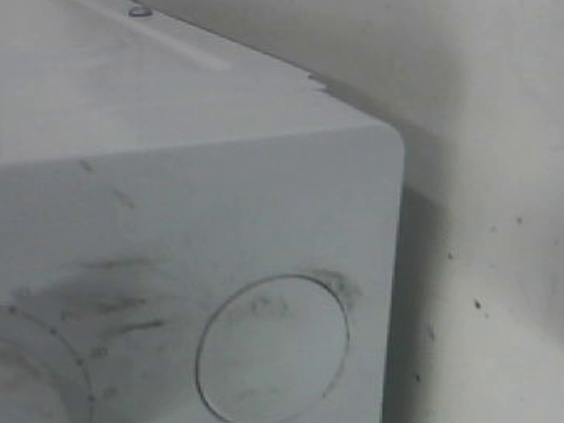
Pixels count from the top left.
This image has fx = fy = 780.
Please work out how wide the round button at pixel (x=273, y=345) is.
The round button at pixel (x=273, y=345) has a width of 1.4 in.
